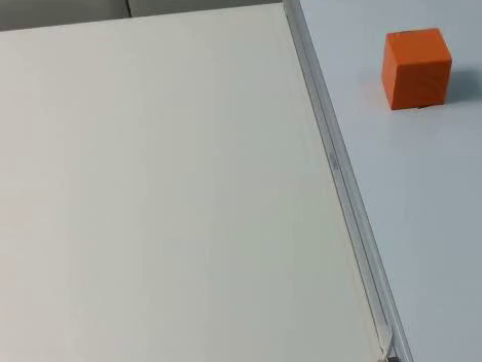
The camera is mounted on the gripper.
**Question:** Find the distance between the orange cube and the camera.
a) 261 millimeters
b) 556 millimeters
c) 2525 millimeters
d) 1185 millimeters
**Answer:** b

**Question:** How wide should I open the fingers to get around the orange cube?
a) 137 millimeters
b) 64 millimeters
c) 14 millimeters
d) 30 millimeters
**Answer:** b

